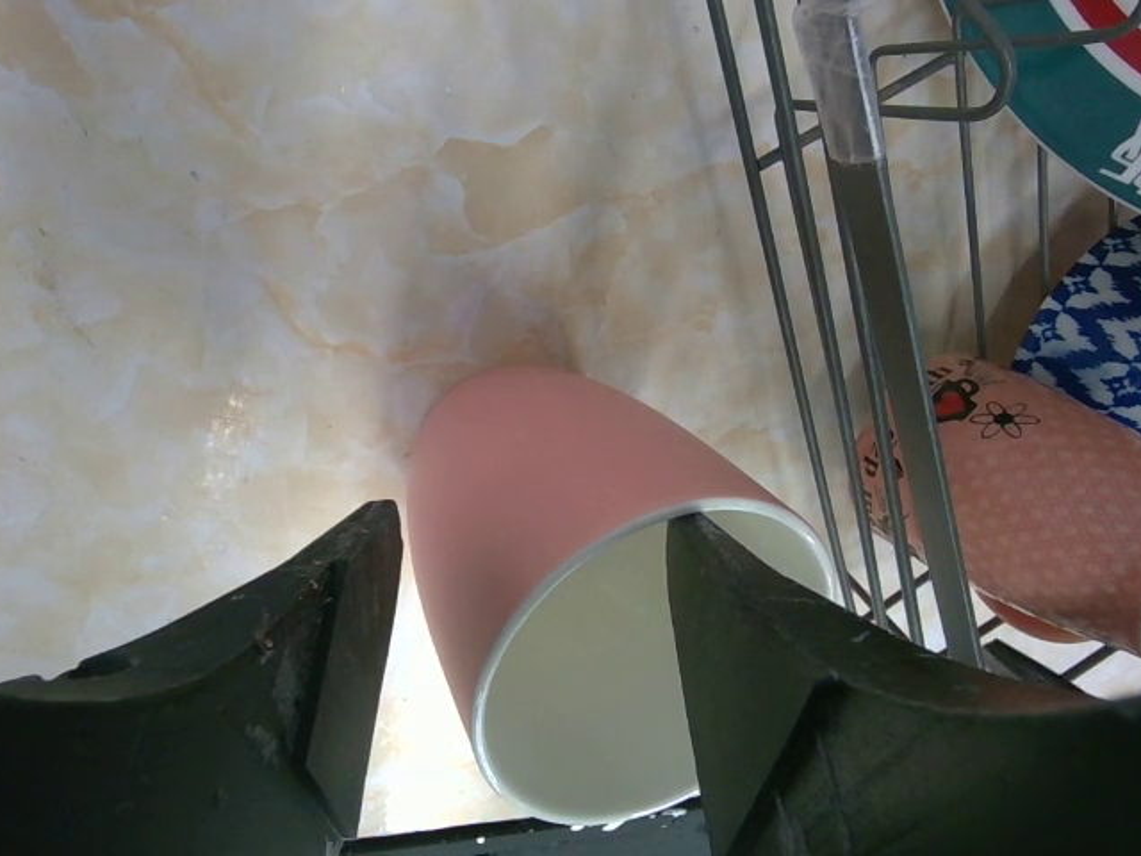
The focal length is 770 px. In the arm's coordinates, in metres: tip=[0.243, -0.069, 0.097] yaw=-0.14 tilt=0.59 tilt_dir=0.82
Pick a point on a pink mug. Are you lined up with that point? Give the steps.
Pink mug: at (555, 468)
Where the gripper would land: (528, 527)
Gap right in the picture ≈ 0.008 m
Gap up in the picture ≈ 0.008 m
Picture right, in the arm's axes = (cos(yaw), sin(yaw)) = (cos(-0.14), sin(-0.14)) = (0.990, -0.140)
Picture up, in the arm's axes = (-sin(yaw), cos(yaw)) = (0.140, 0.990)
Move = gap right × picture right + gap up × picture up = 0.008 × (0.990, -0.140) + 0.008 × (0.140, 0.990) = (0.009, 0.007) m
Goal = tip + move = (0.243, -0.069) + (0.009, 0.007) = (0.252, -0.062) m
Length of the move = √(0.009² + 0.007²) = 0.011 m
Lined up (within 0.02 m)? 0.011 < 0.02, so yes
